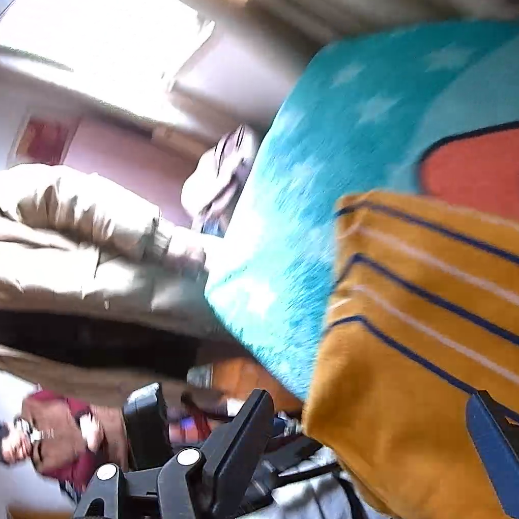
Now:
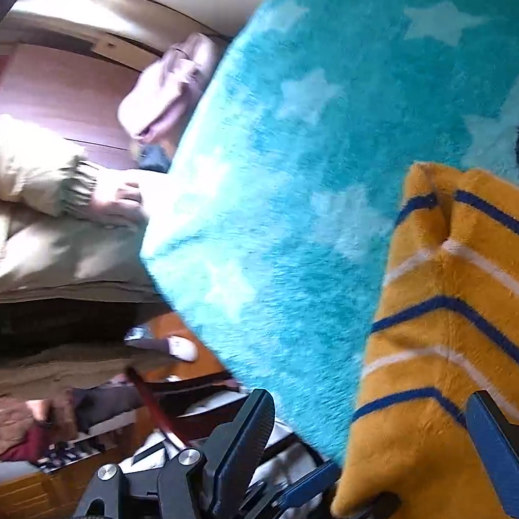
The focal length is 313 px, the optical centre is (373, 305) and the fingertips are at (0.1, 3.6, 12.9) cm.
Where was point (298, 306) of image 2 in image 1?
[301, 299]
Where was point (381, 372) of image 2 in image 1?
[333, 315]
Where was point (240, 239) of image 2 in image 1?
[269, 265]
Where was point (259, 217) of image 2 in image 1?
[280, 250]
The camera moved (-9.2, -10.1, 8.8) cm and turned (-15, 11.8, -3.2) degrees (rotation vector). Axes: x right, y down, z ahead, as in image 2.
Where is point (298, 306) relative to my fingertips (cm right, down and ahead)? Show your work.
In image 1: (301, 299)
Lens distortion: small
Without the rotation = (301, 299) rotated by (15, -11.8, 3.2) degrees = (226, 204)
Parallax in y = 204 - 306 = -102 px
Pixels from centre = 204 - 305 = -101 px
Depth = (focal length × move down - pixels from centre × move ahead) / parallax = (313 × (-10.1) - (-101) × 8.8) / (-102) = (-3161.3 - (-888.8)) / (-102) = -2272.5 / (-102) = 22.3 cm
Right of the camera = (x - centre x) × depth / focal length = (298 - 373) × 22.3 / 313 = -5.3 cm
Down from the camera = (y - centre y) × depth / focal length = (306 - 305) × 22.3 / 313 = 0.1 cm
Offset = (right, down, depth) - fingertips = (-5.3, 0.1, 22.3) - (0.1, 3.6, 12.9) = (-5.4, -3.5, 9.4) cm
Between the fingers? no
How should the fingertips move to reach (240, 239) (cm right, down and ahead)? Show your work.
In image 1: (269, 265)
Lens distortion: large, but it mostly cancels out here
Without the rotation = (269, 265) rotated by (15, -11.8, 3.2) degrees = (184, 158)
Parallax in y = 158 - 239 = -81 px
Pixels from centre = 158 - 305 = -147 px
Depth = (focal length × move down - pixels from centre × move ahead) / parallax = (313 × (-10.1) - (-147) × 8.8) / (-81) = (-3161.3 - (-1293.6)) / (-81) = -1867.7 / (-81) = 23.1 cm
Right of the camera ≈ -10.6 cm
Down from the camera ≈ -5.3 cm
Offset = (right, down, depth) - fingertips = (-10.6, -5.3, 23.1) - (0.1, 3.6, 12.9) = (-10.7, -8.9, 10.2) cm
Between the fingers? no
